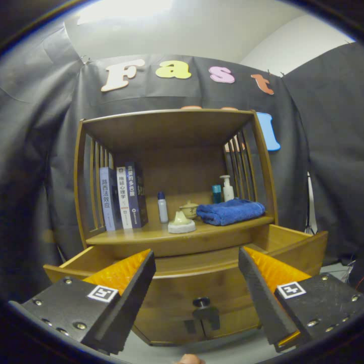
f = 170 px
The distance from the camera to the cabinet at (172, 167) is 784 millimetres.
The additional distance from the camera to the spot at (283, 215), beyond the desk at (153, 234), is 427 millimetres.
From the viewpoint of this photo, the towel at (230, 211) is 448 millimetres away.
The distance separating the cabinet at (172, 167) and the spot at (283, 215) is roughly 739 millimetres.
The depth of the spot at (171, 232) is 442 millimetres.
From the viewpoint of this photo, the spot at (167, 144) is 718 millimetres away.
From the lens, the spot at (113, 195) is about 567 millimetres away.
